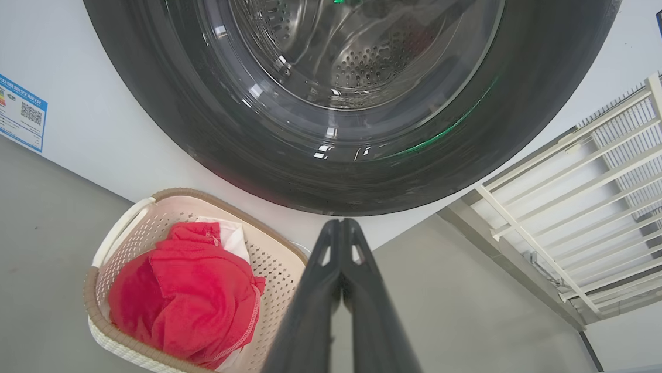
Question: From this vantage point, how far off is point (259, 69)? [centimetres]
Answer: 38 centimetres

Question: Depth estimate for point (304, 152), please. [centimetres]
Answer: 41 centimetres

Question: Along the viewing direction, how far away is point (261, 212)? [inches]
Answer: 19 inches

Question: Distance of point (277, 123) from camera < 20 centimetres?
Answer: no

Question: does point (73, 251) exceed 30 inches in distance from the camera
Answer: no

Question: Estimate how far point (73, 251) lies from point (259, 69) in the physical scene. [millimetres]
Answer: 376 millimetres

